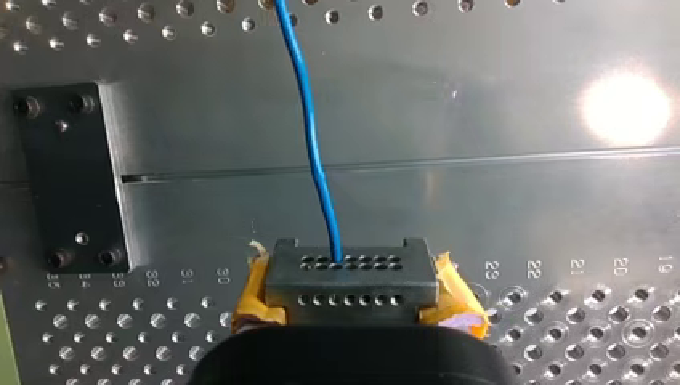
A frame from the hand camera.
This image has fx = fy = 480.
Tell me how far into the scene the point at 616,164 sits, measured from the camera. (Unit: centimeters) 22.3
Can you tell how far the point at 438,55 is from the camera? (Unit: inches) 8.7
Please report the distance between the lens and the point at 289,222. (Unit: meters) 0.248
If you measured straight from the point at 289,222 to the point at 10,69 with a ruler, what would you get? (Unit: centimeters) 16.3
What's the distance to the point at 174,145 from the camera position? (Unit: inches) 9.7
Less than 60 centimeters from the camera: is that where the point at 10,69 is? yes
